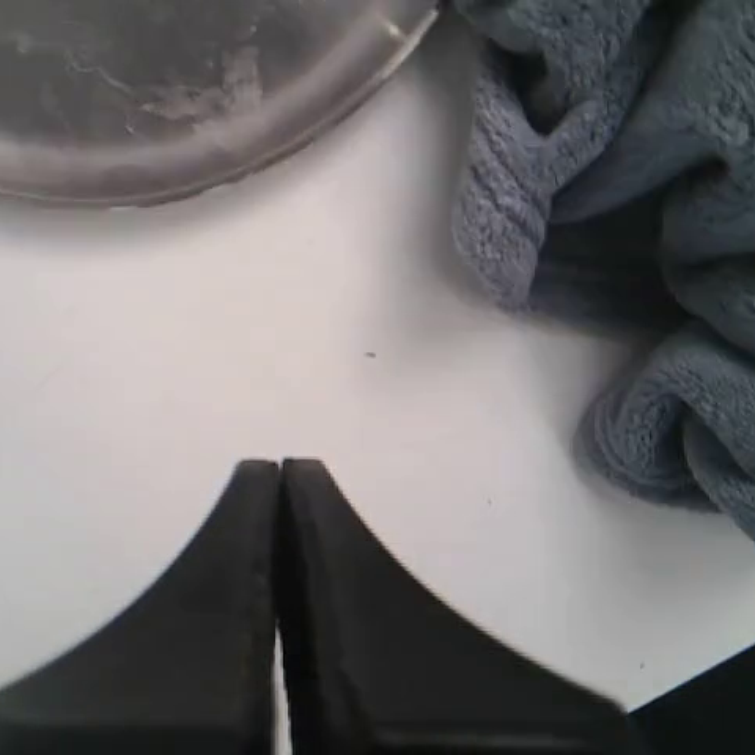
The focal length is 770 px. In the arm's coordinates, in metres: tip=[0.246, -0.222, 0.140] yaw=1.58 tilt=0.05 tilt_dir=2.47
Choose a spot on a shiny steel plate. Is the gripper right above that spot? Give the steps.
Shiny steel plate: at (84, 101)
Where the gripper would land: (261, 293)
Gap right in the picture ~ -0.057 m
Gap up in the picture ~ 0.064 m
Picture right, in the arm's axes = (cos(yaw), sin(yaw)) = (cos(1.58), sin(1.58)) = (-0.009, 1.000)
Picture up, in the arm's axes = (-sin(yaw), cos(yaw)) = (-1.000, -0.009)
Move = gap right * picture right + gap up * picture up = -0.057 * (-0.009, 1.000) + 0.064 * (-1.000, -0.009) = (-0.063, -0.058) m
Goal = tip + move = (0.246, -0.222) + (-0.063, -0.058) = (0.183, -0.280) m
Distance to move = sqrt((-0.063)**2 + (-0.058)**2) = 0.086 m
Lined up (within 0.02 m)? 0.086 >= 0.02, so no
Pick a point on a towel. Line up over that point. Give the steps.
Towel: at (618, 200)
Where the gripper would land: (261, 293)
Gap right in the picture ~ 0.103 m
Gap up in the picture ~ 0.037 m
Picture right, in the arm's axes = (cos(yaw), sin(yaw)) = (cos(1.58), sin(1.58)) = (-0.009, 1.000)
Picture up, in the arm's axes = (-sin(yaw), cos(yaw)) = (-1.000, -0.009)
Move = gap right * picture right + gap up * picture up = 0.103 * (-0.009, 1.000) + 0.037 * (-1.000, -0.009) = (-0.038, 0.103) m
Goal = tip + move = (0.246, -0.222) + (-0.038, 0.103) = (0.208, -0.119) m
Distance to move = sqrt((-0.038)**2 + 0.103**2) = 0.110 m
Lined up already (within 0.02 m)? 0.110 >= 0.02, so no
